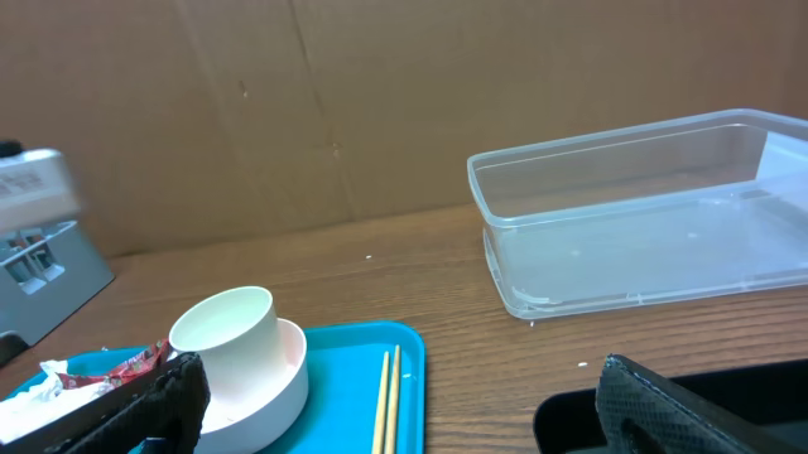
1. If a marble started at the white cup and rolled straight toward the left edge of the photo, would it cross the photo's centre line?
no
2. Would nudging the camera rightward bring the white cup closer to the middle of the view?
no
